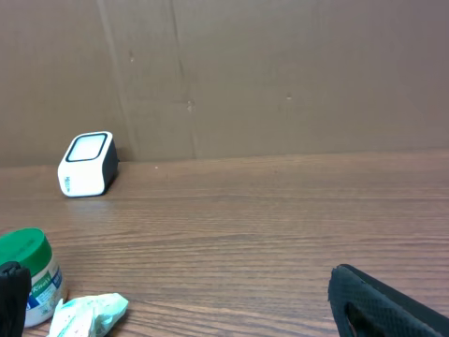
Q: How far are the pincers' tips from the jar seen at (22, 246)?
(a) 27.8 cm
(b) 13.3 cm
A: (a) 27.8 cm
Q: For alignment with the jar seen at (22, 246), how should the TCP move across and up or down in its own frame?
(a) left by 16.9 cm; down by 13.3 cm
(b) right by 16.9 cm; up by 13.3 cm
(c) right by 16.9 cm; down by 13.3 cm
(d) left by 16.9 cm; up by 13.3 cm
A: (a) left by 16.9 cm; down by 13.3 cm
